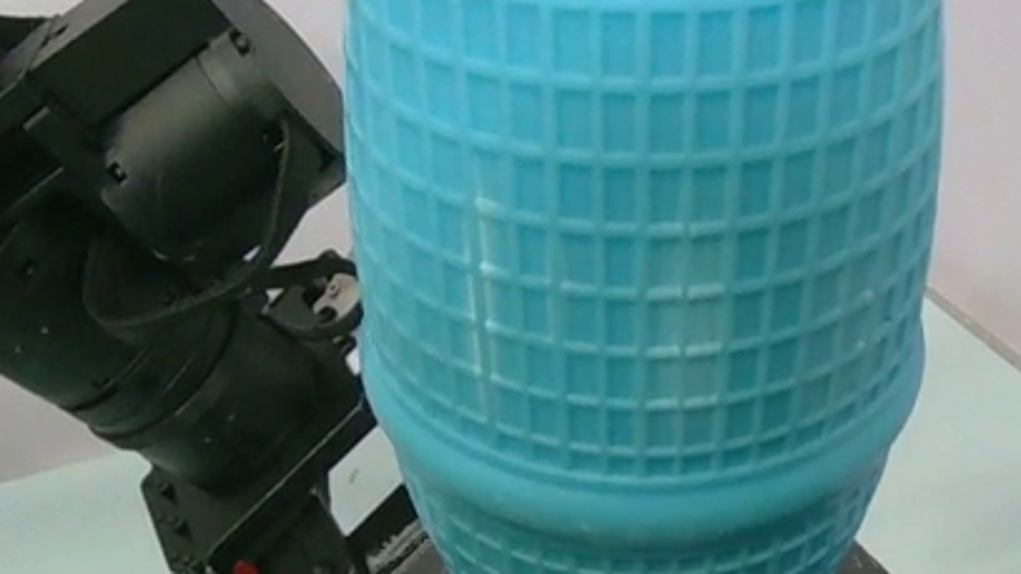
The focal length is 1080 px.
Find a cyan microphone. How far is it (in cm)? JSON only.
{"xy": [640, 78], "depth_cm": 5.9}
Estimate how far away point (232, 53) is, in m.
0.254
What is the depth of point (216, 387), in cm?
31.0
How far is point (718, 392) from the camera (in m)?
0.070
